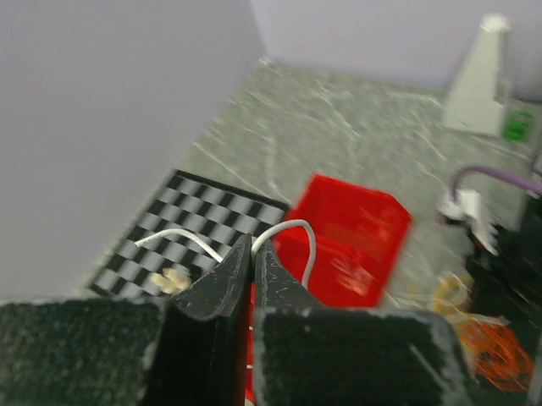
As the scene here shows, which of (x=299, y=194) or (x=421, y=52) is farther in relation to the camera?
(x=421, y=52)

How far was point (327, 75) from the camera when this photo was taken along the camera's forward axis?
859 mm

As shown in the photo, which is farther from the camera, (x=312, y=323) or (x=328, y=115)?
(x=328, y=115)

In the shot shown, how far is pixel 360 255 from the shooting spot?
1.613 feet

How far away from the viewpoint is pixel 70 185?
0.629 metres

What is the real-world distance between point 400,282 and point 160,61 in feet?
2.104

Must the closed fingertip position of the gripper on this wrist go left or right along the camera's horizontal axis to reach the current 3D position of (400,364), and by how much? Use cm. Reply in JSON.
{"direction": "right", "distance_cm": 1.8}

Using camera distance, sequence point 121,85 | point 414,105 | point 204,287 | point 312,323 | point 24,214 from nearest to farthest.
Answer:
point 312,323 < point 204,287 < point 24,214 < point 121,85 < point 414,105

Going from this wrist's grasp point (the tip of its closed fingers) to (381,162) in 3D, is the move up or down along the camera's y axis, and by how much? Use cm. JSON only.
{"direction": "up", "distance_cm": 10.3}

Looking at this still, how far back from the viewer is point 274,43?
0.930 metres

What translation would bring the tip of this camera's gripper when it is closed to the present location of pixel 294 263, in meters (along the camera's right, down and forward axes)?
(0.049, 0.086, 0.443)

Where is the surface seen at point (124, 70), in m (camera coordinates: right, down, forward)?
(-0.284, -0.264, 0.645)

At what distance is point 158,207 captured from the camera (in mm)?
733

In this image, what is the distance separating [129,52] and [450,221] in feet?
2.080

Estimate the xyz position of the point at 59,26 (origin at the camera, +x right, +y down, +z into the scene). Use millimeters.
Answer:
(-341, -290, 532)

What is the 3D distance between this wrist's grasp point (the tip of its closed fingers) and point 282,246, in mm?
403

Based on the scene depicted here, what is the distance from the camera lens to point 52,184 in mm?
602

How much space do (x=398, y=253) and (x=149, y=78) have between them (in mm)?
601

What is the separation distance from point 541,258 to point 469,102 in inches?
14.10

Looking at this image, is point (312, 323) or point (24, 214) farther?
point (24, 214)

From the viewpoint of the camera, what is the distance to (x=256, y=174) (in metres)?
0.738

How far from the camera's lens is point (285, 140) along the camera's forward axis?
0.770m

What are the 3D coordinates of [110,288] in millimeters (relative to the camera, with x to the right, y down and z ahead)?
(-315, 165, 650)

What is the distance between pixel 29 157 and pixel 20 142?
2.9cm

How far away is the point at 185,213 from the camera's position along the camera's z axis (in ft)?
2.307

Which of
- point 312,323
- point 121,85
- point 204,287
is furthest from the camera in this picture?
point 121,85

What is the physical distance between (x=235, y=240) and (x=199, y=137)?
0.352m
